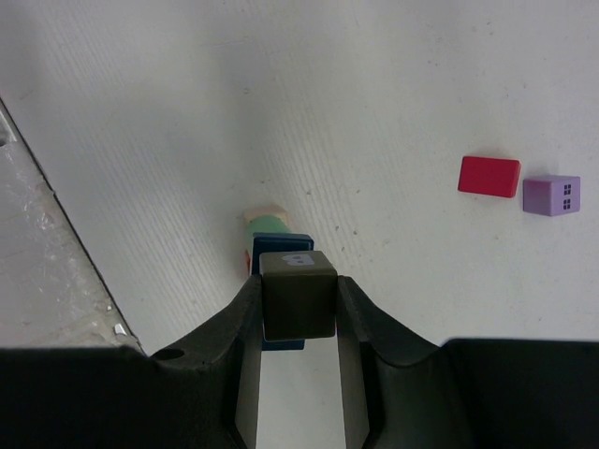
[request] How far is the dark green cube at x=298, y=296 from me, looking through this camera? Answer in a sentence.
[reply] The dark green cube at x=298, y=296 lies at roughly 0.141 meters from the camera.
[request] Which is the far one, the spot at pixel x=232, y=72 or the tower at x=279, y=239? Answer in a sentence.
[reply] As for the spot at pixel x=232, y=72 and the tower at x=279, y=239, the farther away is the spot at pixel x=232, y=72.
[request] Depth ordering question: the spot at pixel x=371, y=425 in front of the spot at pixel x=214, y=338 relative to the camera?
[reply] yes
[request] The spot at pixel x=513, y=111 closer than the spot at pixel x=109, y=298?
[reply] no
